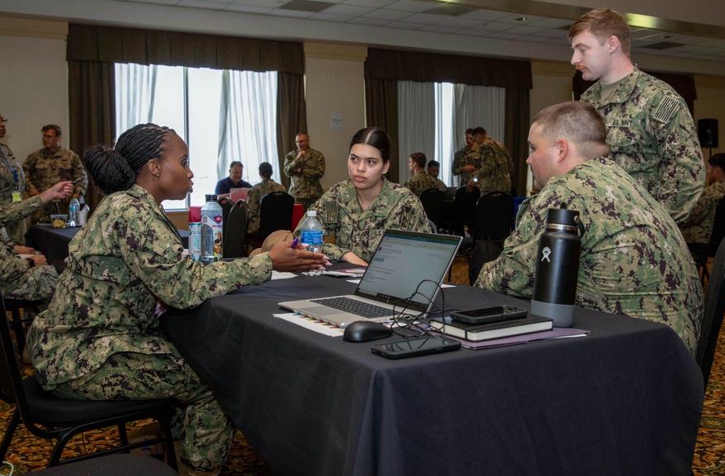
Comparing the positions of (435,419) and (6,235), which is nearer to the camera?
(435,419)

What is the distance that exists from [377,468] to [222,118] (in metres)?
9.04

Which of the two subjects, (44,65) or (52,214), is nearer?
(52,214)

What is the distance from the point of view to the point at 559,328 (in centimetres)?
142

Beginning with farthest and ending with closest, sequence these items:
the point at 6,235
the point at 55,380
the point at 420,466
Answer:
the point at 6,235, the point at 55,380, the point at 420,466

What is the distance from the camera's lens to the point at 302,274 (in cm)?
238

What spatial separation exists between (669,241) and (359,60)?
9105mm

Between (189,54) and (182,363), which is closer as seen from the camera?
(182,363)

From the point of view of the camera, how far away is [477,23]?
9915 millimetres

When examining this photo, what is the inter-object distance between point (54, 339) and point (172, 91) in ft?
26.5

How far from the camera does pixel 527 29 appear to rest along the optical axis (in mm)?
10284

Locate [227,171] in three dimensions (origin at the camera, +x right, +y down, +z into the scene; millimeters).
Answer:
(-1929, -955, 9751)

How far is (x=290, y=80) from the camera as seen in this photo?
9.88 meters

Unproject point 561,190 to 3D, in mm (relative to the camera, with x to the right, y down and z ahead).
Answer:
(495, -118, 1710)

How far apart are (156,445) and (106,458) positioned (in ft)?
2.93

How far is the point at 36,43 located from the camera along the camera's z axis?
8.25 m

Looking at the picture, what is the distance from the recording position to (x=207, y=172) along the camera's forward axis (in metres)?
9.68

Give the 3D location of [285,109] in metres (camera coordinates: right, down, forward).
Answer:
(-1.11, -1.86, 9.88)

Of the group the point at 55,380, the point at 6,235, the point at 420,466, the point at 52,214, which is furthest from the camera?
the point at 52,214

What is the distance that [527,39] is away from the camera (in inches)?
438

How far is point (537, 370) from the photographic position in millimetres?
1278

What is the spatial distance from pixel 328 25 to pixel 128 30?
8.89 feet

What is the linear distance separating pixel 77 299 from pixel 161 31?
311 inches
